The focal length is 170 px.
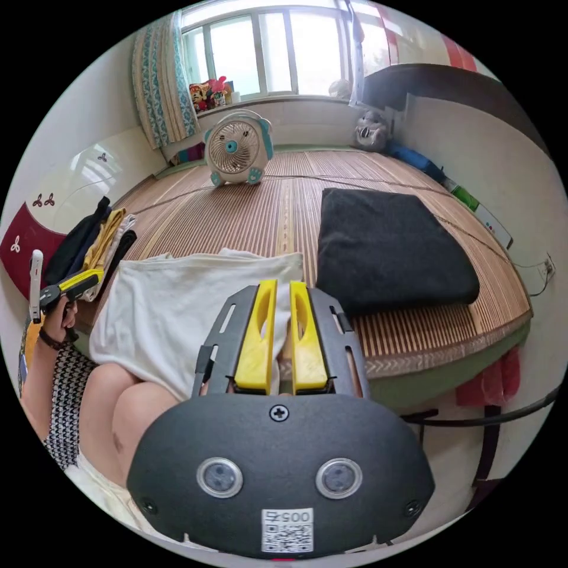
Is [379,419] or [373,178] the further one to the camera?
[373,178]

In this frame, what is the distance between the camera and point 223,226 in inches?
16.37

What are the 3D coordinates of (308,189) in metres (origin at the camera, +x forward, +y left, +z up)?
(0.494, -0.075, 0.323)

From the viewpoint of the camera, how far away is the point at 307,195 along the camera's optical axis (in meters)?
0.47

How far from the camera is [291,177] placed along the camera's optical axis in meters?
0.59

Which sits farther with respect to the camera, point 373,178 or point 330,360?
point 373,178

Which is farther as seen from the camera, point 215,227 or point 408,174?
point 408,174

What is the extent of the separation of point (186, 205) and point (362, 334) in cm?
70.5

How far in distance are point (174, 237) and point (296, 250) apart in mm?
371

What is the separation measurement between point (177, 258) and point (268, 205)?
291 millimetres

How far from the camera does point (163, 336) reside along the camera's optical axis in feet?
0.82

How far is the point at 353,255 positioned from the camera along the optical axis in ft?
0.84

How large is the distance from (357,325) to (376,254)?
0.416 feet

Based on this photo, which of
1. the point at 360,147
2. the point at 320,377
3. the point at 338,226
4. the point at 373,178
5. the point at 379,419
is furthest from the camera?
the point at 360,147

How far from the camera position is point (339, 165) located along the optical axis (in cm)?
67.5

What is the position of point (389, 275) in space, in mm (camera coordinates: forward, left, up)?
(225, -158, 18)

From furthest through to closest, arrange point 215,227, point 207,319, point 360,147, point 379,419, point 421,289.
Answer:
1. point 360,147
2. point 215,227
3. point 207,319
4. point 421,289
5. point 379,419

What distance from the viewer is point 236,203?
0.49 m

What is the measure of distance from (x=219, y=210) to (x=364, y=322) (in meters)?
0.51

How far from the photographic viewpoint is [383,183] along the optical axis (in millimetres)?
527

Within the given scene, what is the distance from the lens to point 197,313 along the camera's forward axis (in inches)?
10.71

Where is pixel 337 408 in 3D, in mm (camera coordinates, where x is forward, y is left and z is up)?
(45, -17, -40)

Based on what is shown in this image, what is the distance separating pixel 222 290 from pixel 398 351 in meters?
0.31
